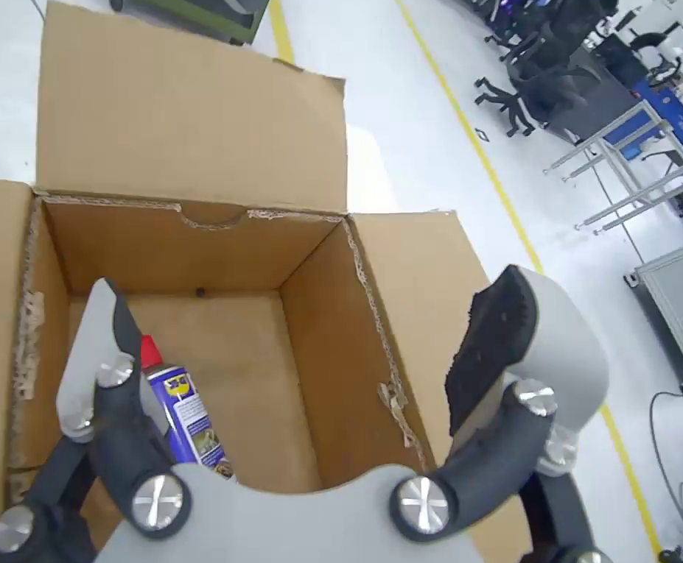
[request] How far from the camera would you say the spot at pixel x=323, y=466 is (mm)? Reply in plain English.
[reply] The depth of the spot at pixel x=323, y=466 is 351 millimetres.
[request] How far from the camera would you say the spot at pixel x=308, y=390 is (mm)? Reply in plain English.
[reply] The depth of the spot at pixel x=308, y=390 is 372 millimetres.
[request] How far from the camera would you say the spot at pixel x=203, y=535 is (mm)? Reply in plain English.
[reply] The depth of the spot at pixel x=203, y=535 is 52 millimetres.
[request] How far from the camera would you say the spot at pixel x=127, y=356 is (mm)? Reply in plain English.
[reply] The depth of the spot at pixel x=127, y=356 is 84 millimetres.
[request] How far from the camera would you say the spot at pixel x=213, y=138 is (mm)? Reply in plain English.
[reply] The depth of the spot at pixel x=213, y=138 is 236 millimetres.
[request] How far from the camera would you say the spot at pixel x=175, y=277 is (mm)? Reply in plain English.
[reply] The depth of the spot at pixel x=175, y=277 is 328 millimetres.
